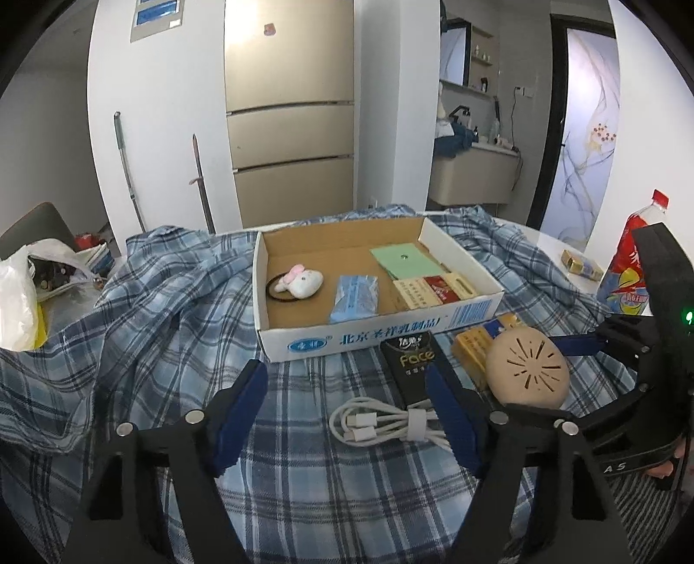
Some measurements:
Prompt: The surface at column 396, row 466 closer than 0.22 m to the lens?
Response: Yes.

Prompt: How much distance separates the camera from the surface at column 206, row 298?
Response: Roughly 0.29 m.

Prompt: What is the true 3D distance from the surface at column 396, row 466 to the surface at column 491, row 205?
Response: Roughly 2.38 m.

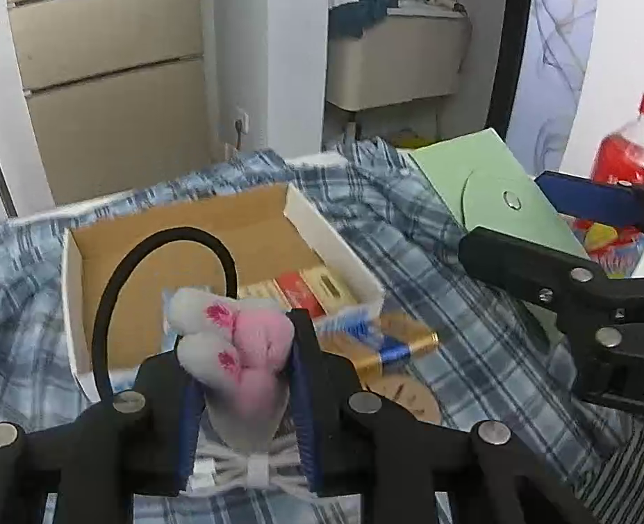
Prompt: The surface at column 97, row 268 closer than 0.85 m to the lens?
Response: Yes.

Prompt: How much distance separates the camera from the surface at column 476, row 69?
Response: Roughly 1.96 m.

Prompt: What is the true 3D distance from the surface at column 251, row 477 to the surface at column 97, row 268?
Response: Roughly 0.26 m.

